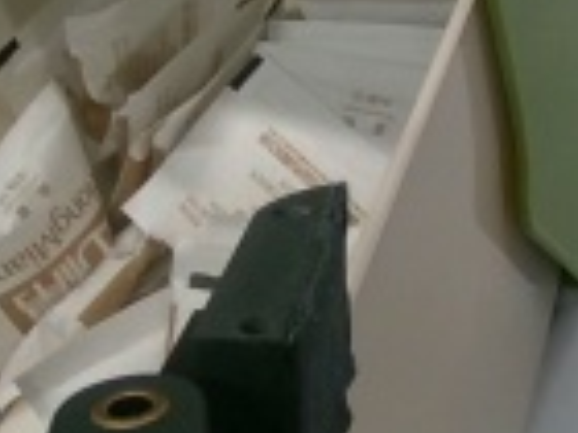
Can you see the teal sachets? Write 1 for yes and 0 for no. 0
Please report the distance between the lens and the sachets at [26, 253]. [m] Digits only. 0.222
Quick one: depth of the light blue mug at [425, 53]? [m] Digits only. light blue mug not found
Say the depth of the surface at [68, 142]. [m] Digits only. 0.231
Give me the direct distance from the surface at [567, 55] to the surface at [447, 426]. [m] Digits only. 0.085
